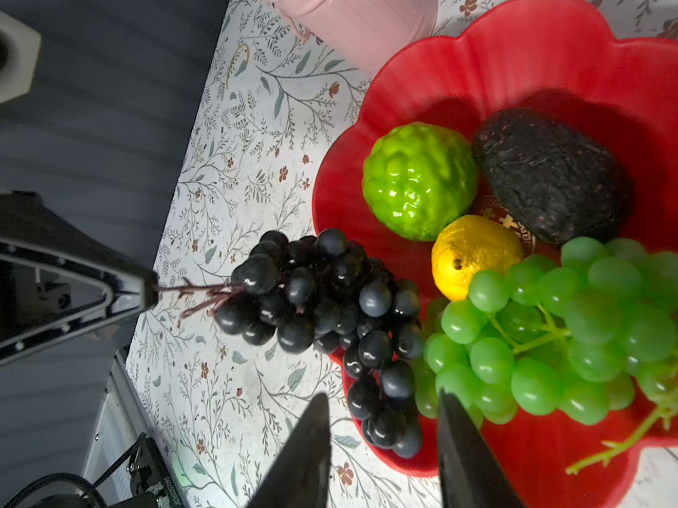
<question>To push the small yellow plastic fruit at (477, 246) out of the shot without it ever being centred, should the camera turn right or left?</question>
<answer>left</answer>
<question>Relative to the black bumpy oval fruit at (559, 182), is steering to the left a move away from or toward it?</question>
<answer>away from</answer>
<question>Which half, bottom or top, does the black bumpy oval fruit at (559, 182) occupy after the frame is given a three-quarter turn clockwise?</question>
<answer>top</answer>
